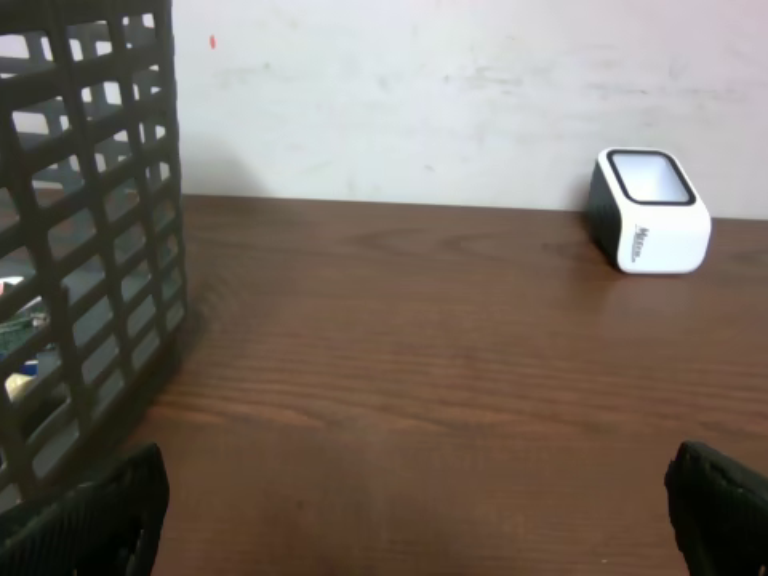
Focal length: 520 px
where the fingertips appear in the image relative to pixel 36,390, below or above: below
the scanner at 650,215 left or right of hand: right
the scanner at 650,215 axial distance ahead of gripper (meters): 0.371
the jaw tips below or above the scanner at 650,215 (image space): below
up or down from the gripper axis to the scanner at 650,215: down
